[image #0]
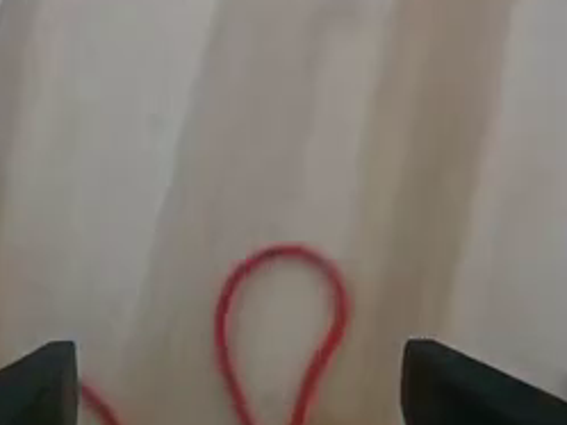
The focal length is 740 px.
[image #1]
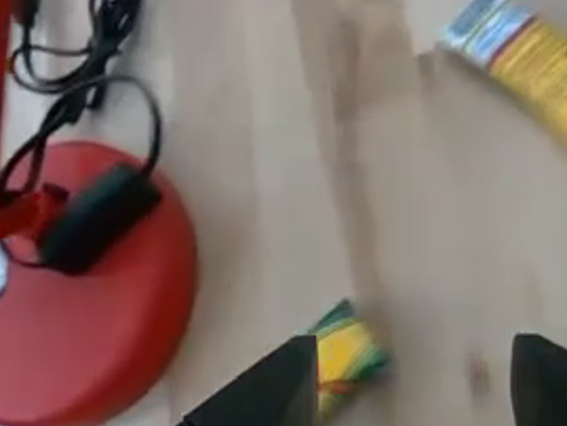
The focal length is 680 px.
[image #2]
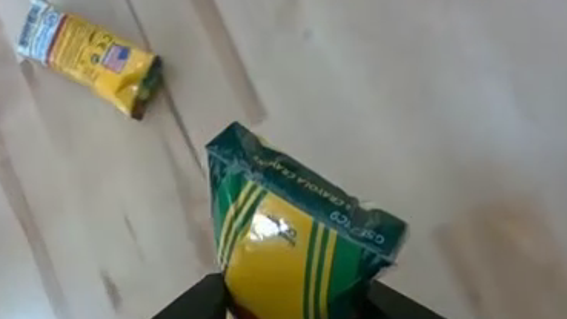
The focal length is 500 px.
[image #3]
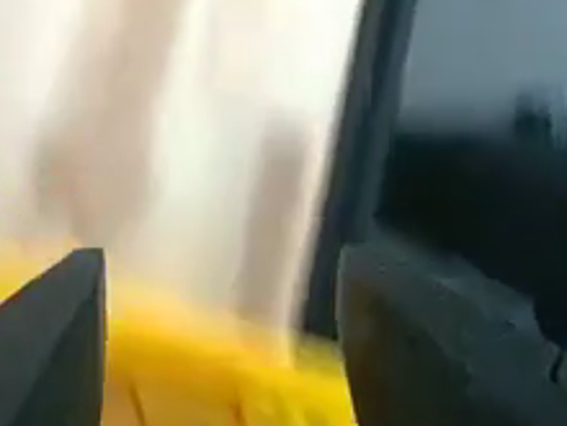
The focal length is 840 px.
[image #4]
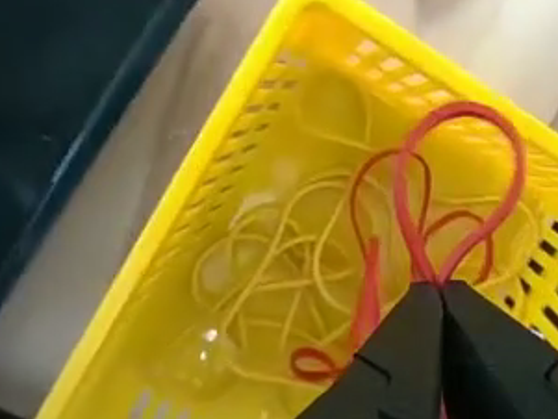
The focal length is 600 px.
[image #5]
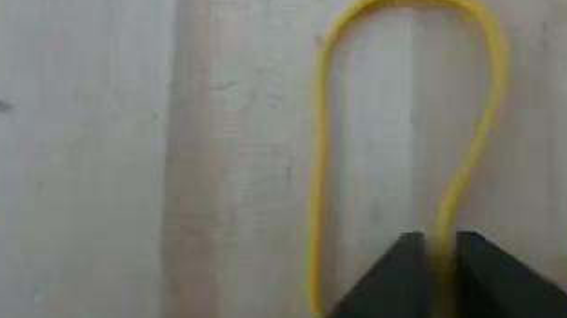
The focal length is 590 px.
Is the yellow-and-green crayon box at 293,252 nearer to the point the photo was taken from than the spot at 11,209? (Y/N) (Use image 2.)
Y
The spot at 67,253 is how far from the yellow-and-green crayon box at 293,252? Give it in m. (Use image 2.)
0.238 metres
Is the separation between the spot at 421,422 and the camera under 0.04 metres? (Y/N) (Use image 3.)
N
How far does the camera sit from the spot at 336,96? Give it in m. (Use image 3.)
0.288 metres
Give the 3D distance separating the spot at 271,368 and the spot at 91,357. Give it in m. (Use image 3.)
0.135 metres
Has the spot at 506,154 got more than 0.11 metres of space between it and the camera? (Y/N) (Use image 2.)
Y
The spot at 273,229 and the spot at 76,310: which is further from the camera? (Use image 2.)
the spot at 76,310
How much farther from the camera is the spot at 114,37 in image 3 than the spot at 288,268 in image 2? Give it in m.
0.171 metres
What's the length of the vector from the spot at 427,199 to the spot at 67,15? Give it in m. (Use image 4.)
0.117 metres
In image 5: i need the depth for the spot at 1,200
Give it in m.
0.113 metres
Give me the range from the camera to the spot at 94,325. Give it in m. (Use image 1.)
0.322 metres
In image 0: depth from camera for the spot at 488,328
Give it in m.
0.192 metres
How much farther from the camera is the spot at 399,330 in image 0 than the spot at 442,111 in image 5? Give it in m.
0.072 metres
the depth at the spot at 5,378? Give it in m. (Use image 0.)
0.085 metres
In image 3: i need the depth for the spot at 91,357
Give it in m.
0.087 metres
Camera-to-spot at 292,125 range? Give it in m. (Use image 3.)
0.281 metres
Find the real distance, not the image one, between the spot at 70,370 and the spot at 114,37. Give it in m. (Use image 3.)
0.196 metres
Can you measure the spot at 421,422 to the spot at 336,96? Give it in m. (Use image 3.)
0.209 metres
